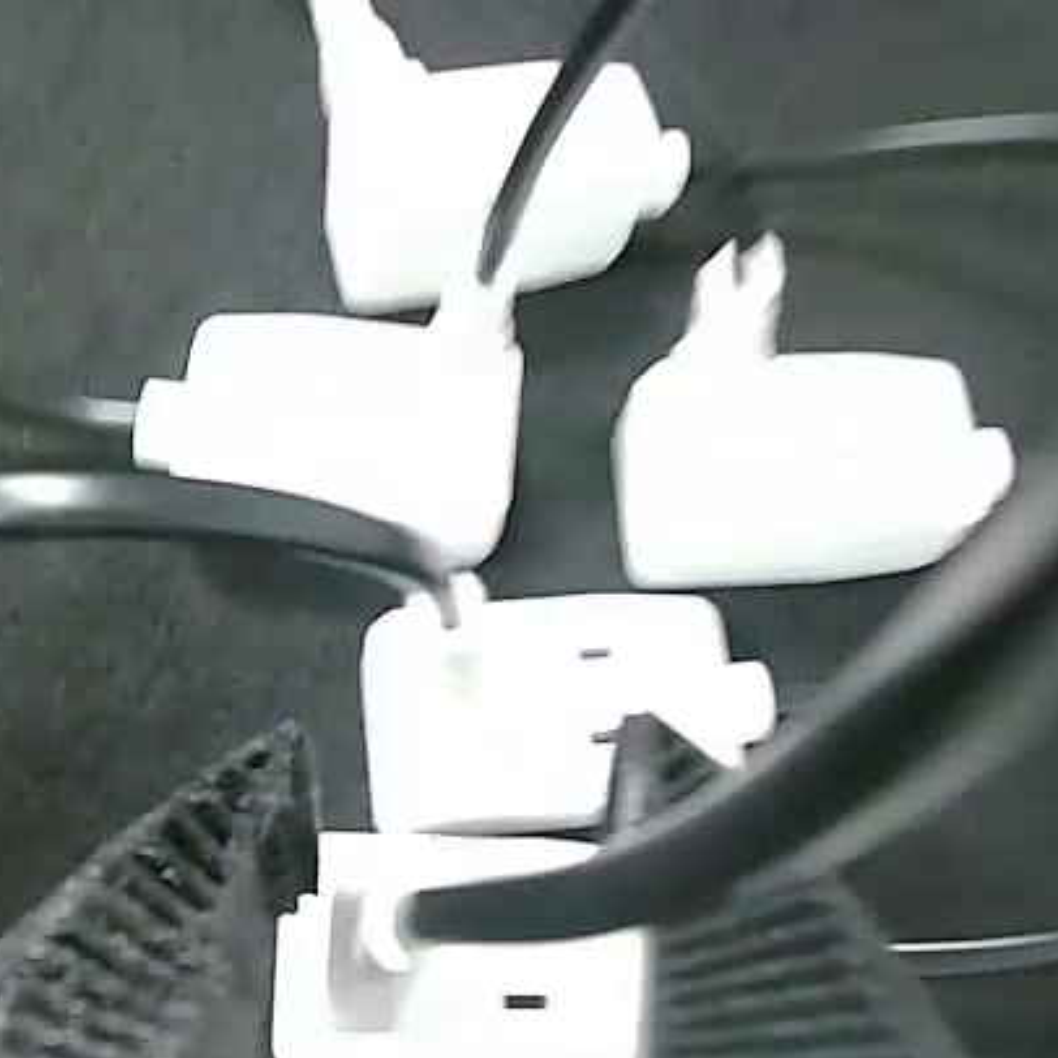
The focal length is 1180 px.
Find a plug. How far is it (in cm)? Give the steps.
Location: (801, 467)
Endpoints: (649, 370), (920, 564)
Apparent size = sqrt((920 - 649)^2 + (564 - 370)^2) = 333 px
True size ≈ 5.0 cm
Distance = focal length * true size / apparent size = 1180 * 5.0 / 333 = 17.7 cm
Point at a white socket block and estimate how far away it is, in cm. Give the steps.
Location: (496, 715)
Endpoints: (366, 719), (775, 706)
Apparent size = sqrt((775 - 366)^2 + (719 - 706)^2) = 409 px
True size ≈ 5.8 cm
Distance = focal length * true size / apparent size = 1180 * 5.8 / 409 = 16.7 cm
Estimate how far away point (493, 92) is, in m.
0.18
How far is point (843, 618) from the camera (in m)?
0.18
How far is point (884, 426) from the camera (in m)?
0.17
